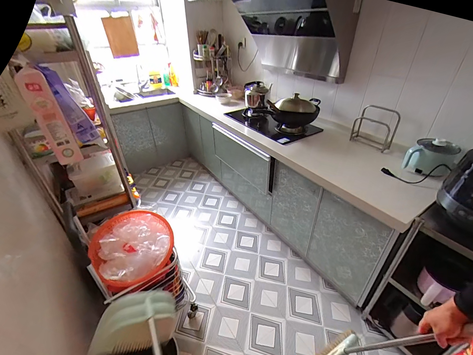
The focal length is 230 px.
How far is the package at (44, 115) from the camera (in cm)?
92.7
